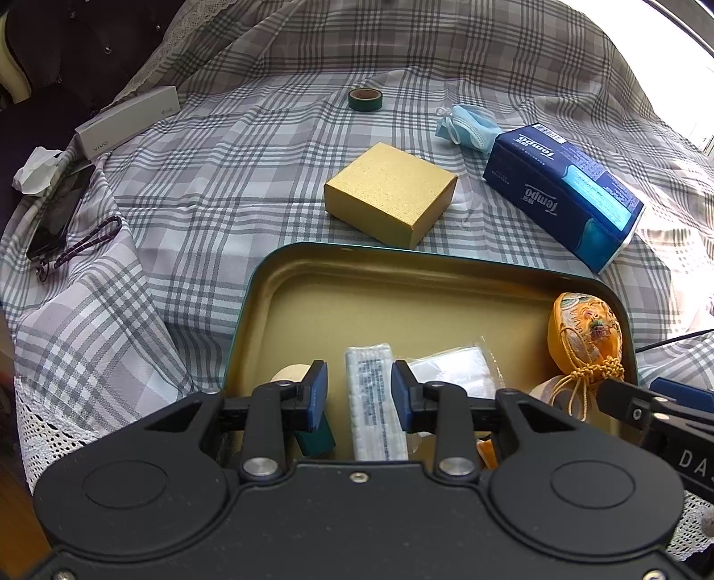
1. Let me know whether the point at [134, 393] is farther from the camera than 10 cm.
Yes
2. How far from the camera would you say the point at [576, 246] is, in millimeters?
268 mm
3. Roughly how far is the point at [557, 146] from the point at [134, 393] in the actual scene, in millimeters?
429 mm
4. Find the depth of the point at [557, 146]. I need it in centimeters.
27.7 cm
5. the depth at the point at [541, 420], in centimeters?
7.8 cm
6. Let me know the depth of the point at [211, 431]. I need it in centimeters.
7.6 cm
